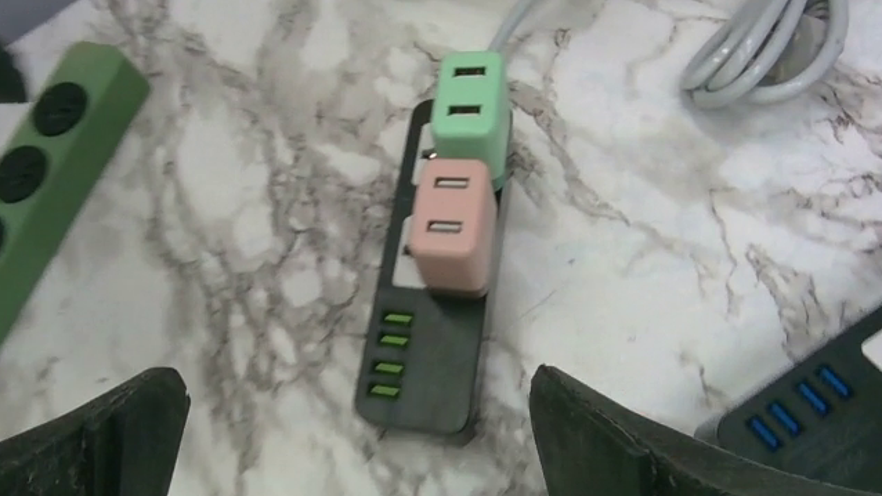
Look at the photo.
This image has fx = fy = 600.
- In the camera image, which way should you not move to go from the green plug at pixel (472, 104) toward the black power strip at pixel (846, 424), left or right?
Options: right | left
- left
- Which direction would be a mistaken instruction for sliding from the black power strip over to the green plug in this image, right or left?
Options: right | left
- right
